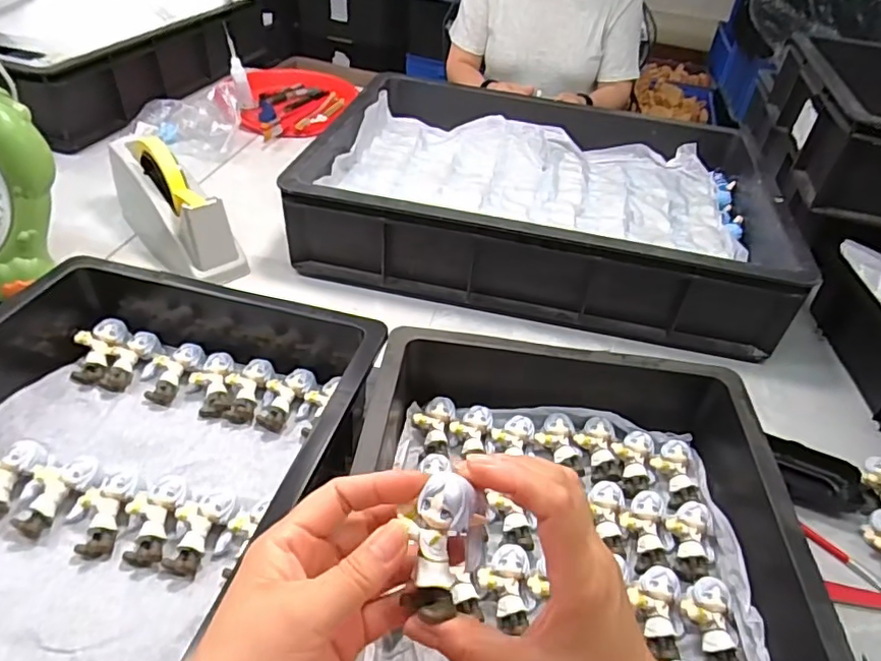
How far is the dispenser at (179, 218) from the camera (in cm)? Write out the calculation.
Endpoints: (109, 143), (241, 277)
Actual size ≈ 23.0 cm
Size in pixels = √((241 - 109)² + (277 - 143)²) = 188 px
Focal length ≈ 570 px
Distance from the camera = focal length · actual size / size in pixels = 570 · 23.0 / 188 = 69.7 cm
